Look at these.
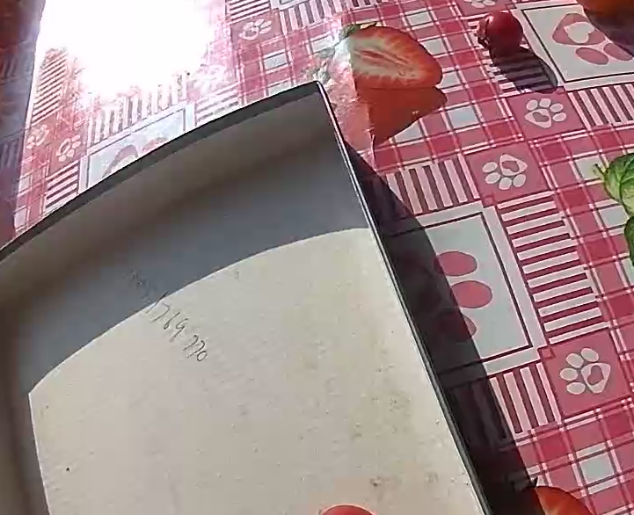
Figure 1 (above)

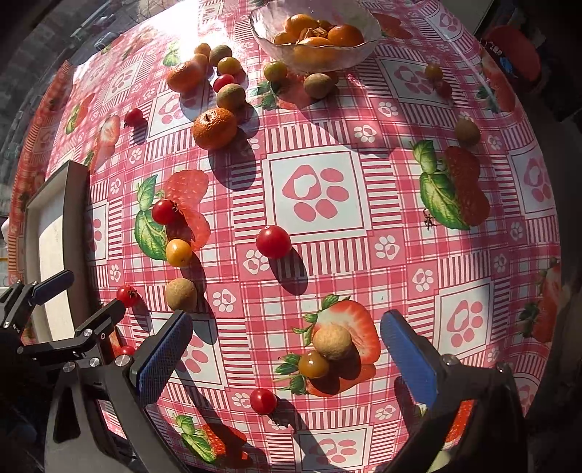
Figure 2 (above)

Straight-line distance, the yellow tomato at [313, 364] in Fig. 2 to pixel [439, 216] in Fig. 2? Approximately 15.0 cm.
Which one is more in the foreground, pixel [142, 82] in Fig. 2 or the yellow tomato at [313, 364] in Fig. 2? It looks like the yellow tomato at [313, 364] in Fig. 2 is nearer.
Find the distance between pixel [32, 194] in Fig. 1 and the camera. That's 30.6 cm.
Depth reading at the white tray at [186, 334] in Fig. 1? Roughly 22.8 cm.
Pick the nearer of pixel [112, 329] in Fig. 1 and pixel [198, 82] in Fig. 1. Pixel [112, 329] in Fig. 1, it seems.
